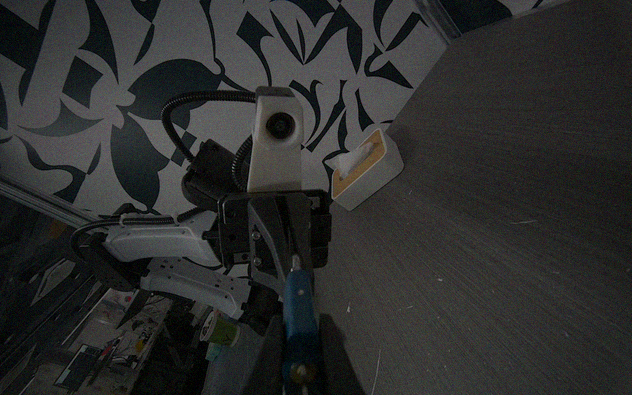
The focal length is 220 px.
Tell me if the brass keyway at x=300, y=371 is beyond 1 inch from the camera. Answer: yes
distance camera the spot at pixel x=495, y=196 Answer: 12.0 inches
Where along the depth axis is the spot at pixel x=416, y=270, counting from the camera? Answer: 13.6 inches
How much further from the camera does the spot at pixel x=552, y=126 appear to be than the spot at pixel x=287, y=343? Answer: 8.5 inches
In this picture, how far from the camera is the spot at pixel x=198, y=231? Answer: 13.0 inches
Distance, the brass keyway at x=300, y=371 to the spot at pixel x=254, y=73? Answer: 26.3 inches
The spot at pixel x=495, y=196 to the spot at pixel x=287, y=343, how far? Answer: 14.2 inches
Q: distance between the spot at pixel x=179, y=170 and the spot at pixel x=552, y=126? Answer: 31.0 inches
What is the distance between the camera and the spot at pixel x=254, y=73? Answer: 23.8 inches
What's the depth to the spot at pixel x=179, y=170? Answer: 26.0 inches
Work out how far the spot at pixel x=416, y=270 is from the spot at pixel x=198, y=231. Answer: 13.3 inches
